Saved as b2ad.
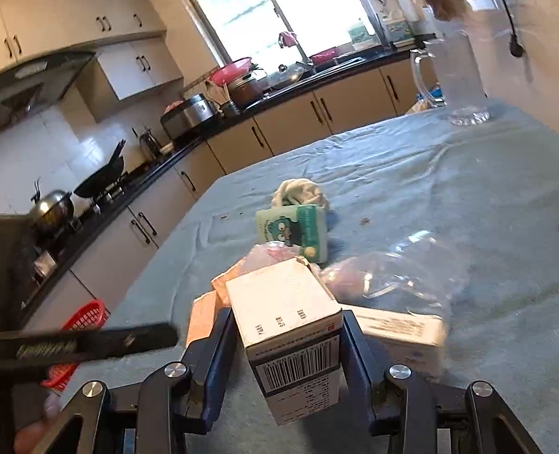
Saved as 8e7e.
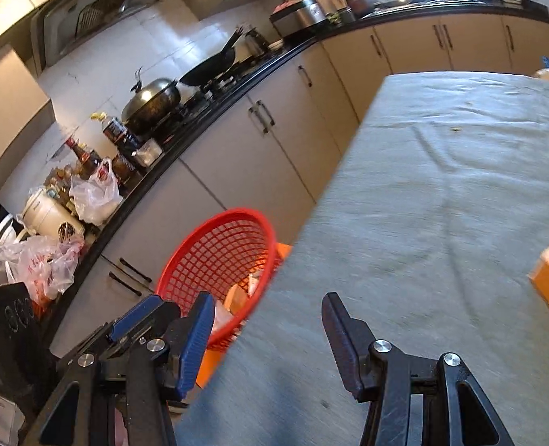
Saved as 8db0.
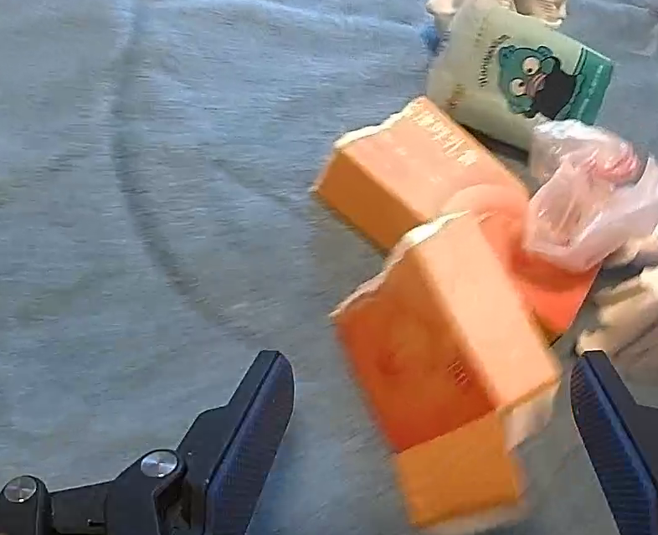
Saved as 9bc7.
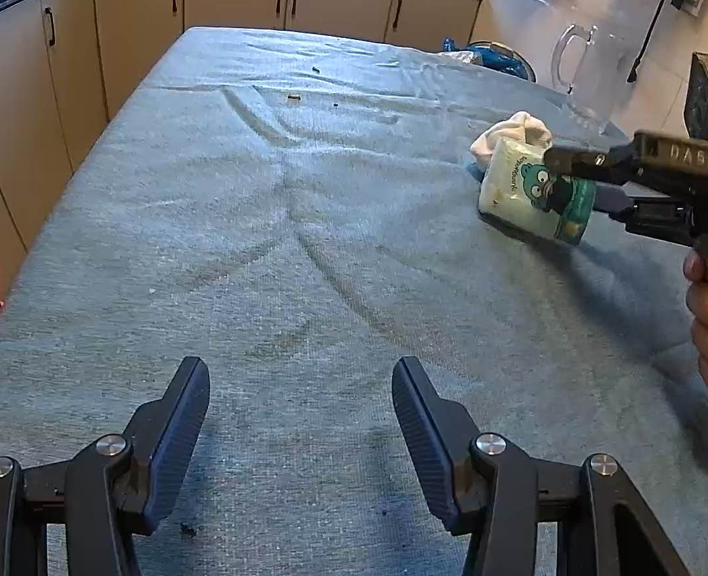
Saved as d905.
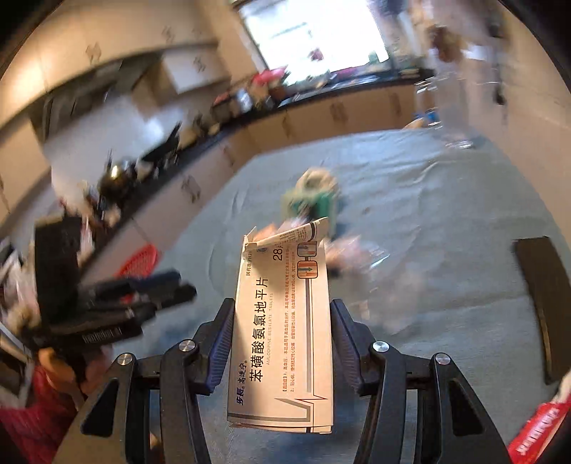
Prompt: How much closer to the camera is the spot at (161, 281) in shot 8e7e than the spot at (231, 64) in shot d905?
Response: 1.21 metres

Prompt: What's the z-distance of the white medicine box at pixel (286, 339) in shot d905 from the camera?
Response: 0.10 metres

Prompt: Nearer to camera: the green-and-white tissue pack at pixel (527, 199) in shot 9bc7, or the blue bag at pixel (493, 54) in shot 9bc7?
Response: The green-and-white tissue pack

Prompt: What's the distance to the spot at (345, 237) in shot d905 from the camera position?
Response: 0.26 metres

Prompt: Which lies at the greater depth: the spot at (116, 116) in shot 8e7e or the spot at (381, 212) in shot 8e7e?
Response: The spot at (116, 116) in shot 8e7e

